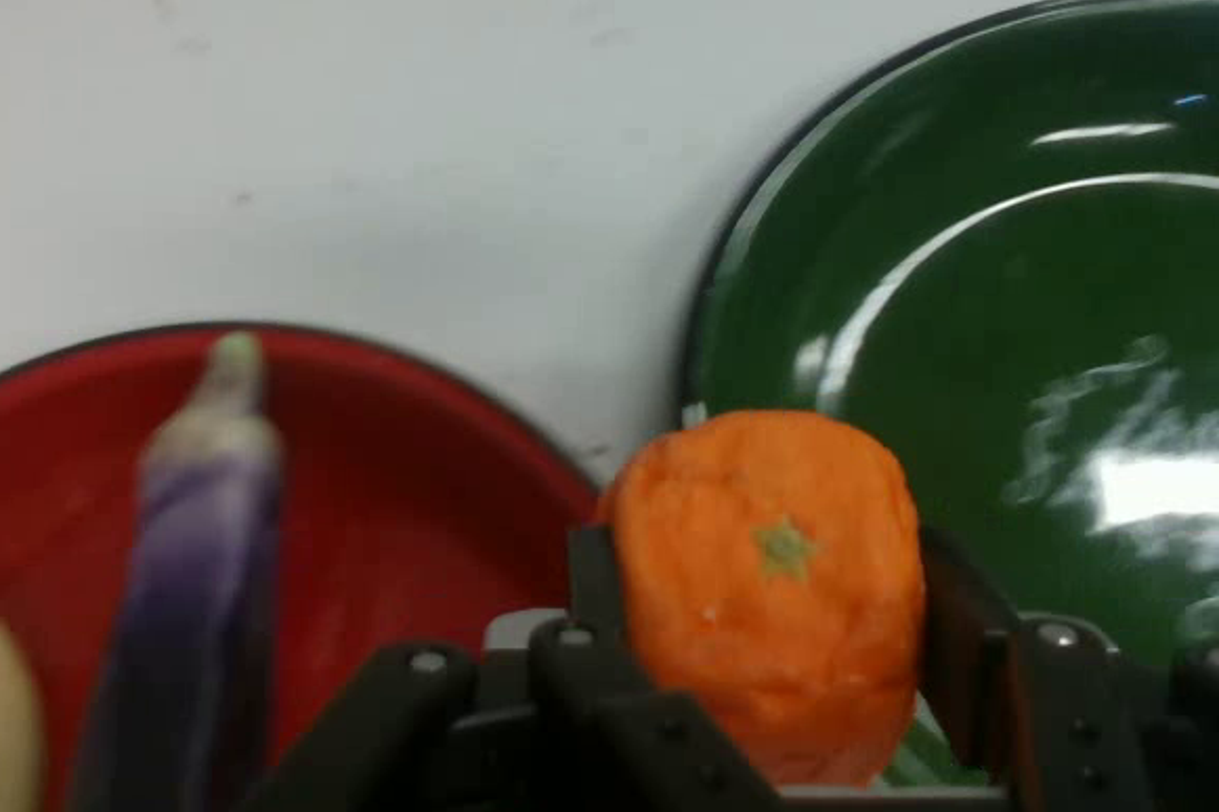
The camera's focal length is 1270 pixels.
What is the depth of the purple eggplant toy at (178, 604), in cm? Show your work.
Real size: about 3.3 cm
Edges: (124, 593), (276, 625)
Size in the image = sqrt((276 - 124)^2 + (625 - 593)^2) = 155 px
Depth = focal length * real size / size in the image = 1270 * 3.3 / 155 = 27.0 cm
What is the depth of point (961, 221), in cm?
30.5
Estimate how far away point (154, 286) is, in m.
0.347
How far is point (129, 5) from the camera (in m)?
0.393
